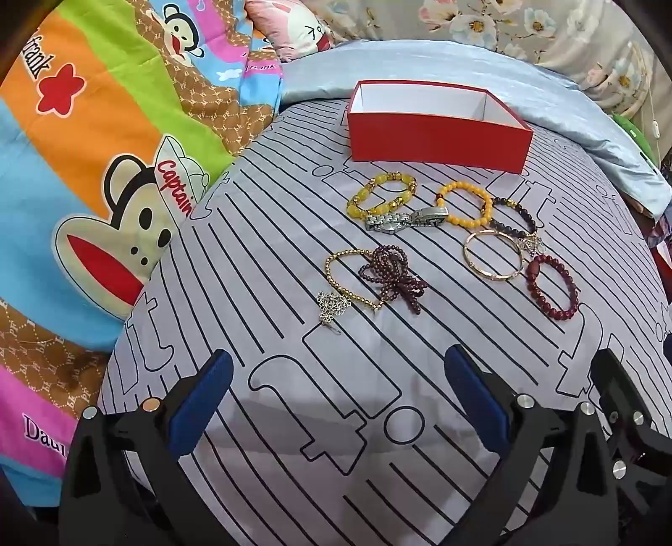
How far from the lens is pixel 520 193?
0.238 metres

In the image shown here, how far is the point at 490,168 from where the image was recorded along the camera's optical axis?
0.864ft

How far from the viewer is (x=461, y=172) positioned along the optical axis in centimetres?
26.5

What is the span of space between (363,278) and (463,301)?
0.262 feet

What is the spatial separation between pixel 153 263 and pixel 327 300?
219 mm

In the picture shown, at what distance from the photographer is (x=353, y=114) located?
0.246 m

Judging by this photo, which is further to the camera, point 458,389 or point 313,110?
point 313,110

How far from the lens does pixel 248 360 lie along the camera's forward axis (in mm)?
176

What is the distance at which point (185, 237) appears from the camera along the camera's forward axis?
0.264 meters

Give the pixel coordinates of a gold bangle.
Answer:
[494, 256]

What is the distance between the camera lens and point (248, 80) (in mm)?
461

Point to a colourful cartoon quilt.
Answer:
[84,167]

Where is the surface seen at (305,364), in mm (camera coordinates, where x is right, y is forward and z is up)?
(-21, 171, -63)

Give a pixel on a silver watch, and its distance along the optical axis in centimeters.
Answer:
(402, 221), 22.8 centimeters

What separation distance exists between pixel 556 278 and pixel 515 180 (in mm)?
144

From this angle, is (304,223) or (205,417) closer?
(205,417)

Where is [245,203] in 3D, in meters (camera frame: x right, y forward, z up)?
(-0.104, 0.279, 0.080)

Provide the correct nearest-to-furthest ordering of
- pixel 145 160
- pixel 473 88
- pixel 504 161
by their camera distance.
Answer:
pixel 145 160 → pixel 504 161 → pixel 473 88

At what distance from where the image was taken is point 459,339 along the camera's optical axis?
16.2 centimetres

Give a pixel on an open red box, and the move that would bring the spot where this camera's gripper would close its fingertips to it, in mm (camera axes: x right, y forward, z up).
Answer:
(437, 140), offset (116, 122, 186)

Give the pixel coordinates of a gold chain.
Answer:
[348, 279]

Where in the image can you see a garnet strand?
(392, 279)

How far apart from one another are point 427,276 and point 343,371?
0.099 meters
